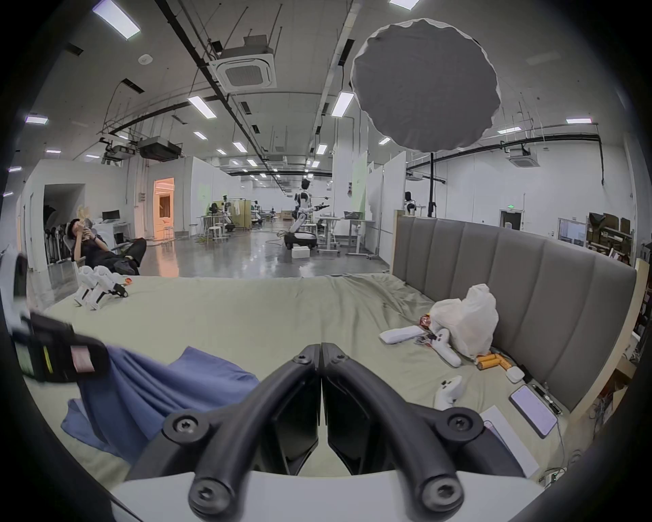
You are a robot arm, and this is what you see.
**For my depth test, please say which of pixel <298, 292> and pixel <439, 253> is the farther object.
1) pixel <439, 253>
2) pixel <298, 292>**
2

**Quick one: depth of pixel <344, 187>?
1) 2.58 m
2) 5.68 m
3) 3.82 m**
2

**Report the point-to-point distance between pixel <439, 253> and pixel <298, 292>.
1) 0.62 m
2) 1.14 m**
1

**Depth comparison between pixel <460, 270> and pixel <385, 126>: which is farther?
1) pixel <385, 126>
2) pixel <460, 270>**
1

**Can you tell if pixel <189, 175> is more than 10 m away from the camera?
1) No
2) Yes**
1

